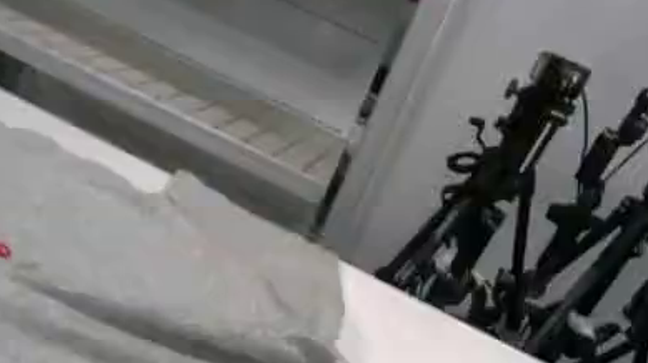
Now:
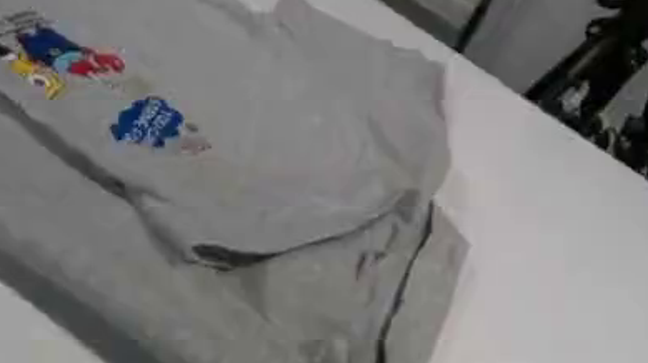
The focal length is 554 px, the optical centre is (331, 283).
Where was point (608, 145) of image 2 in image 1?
[486, 298]
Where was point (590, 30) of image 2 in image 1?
[445, 196]
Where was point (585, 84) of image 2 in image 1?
[453, 241]
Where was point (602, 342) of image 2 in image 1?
out of view
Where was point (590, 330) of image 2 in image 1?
out of view
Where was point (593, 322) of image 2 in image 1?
out of view
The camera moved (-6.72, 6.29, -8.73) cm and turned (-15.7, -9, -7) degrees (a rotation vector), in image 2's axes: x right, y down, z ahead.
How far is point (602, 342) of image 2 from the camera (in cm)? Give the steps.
In image 1: out of view, so can't triangulate
Depth: about 38.9 cm
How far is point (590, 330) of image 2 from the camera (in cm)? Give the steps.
In image 1: out of view, so can't triangulate
Depth: about 39.2 cm
